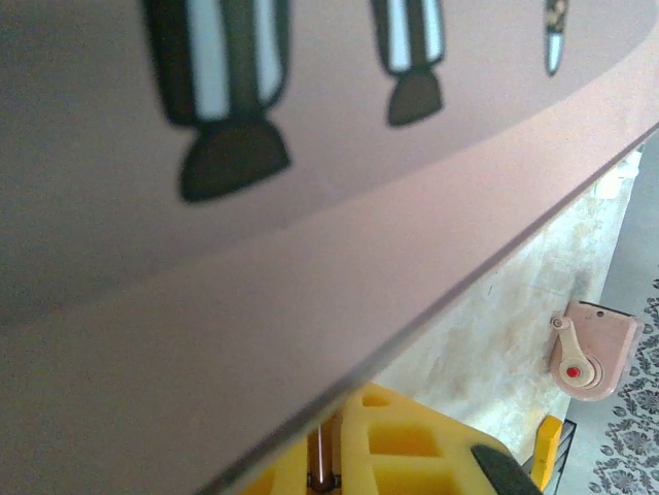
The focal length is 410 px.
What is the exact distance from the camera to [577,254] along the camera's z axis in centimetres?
37.1

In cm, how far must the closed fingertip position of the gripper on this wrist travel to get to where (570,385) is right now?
36.5

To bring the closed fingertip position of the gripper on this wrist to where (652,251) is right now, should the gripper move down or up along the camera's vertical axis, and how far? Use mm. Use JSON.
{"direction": "up", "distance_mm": 34}

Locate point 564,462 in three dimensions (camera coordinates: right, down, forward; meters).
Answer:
(0.351, 0.306, 0.580)

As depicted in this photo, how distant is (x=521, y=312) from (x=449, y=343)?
0.345 feet

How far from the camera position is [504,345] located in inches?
11.74

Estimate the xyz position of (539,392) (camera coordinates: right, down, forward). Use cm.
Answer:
(21.3, 13.9, 39.6)

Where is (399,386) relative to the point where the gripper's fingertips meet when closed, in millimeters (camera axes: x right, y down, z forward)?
(38, 35, 114)

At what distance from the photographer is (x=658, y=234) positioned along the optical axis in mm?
500

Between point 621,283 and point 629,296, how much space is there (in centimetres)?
1.9

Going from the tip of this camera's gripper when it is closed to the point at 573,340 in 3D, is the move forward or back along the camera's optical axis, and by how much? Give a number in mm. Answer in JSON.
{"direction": "forward", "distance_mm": 271}

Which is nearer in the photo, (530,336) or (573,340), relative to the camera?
(530,336)

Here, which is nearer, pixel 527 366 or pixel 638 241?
pixel 527 366

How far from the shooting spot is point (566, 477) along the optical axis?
0.581 m

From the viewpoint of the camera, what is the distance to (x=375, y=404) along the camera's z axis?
79 mm

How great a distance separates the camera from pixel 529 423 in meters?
0.403

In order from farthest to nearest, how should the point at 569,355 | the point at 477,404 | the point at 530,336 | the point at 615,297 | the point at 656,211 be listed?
the point at 615,297 → the point at 656,211 → the point at 569,355 → the point at 530,336 → the point at 477,404

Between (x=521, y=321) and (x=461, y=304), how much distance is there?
10.8 cm

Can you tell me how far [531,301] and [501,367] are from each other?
0.057m

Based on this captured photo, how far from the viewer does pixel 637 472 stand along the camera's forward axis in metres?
0.522

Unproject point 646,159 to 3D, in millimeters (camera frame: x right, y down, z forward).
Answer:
(408, -115, 505)

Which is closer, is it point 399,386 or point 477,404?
point 399,386

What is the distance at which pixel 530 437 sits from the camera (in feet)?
1.381

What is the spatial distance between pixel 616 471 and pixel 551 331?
0.328 m

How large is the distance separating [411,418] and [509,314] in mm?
248

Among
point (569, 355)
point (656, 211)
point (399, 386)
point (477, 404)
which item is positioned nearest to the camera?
point (399, 386)

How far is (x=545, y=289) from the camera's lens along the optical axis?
33.1cm
